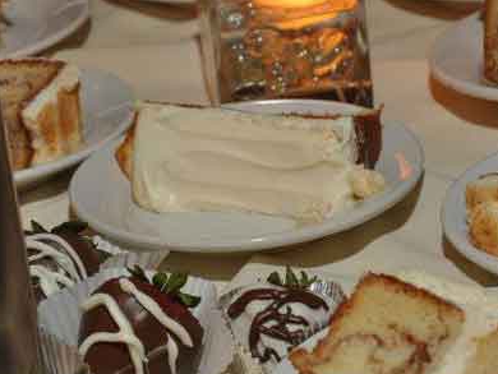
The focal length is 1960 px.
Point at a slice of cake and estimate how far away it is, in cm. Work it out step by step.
Location: (252, 161)
Edges: (116, 156), (374, 164)
Size in the image = sqrt((374 - 116)^2 + (164 - 156)^2) = 258 px
Actual size ≈ 11.3 cm
Depth = focal length * actual size / size in the image = 1960 * 11.3 / 258 = 85.8 cm
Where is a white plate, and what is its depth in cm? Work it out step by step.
Location: (235, 230)
Edges: (79, 217), (422, 171)
Size in the image = sqrt((422 - 79)^2 + (217 - 171)^2) = 346 px
Actual size ≈ 15.1 cm
Depth = focal length * actual size / size in the image = 1960 * 15.1 / 346 = 85.5 cm
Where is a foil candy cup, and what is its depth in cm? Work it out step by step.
Location: (241, 347)
Edges: (231, 363), (332, 280)
Size in the image = sqrt((332 - 231)^2 + (363 - 280)^2) = 131 px
Actual size ≈ 4.9 cm
Depth = focal length * actual size / size in the image = 1960 * 4.9 / 131 = 73.3 cm
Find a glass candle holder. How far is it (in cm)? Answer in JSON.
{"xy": [284, 21], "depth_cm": 93.4}
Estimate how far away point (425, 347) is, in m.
0.686
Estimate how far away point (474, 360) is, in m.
0.672
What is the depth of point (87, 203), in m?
0.878
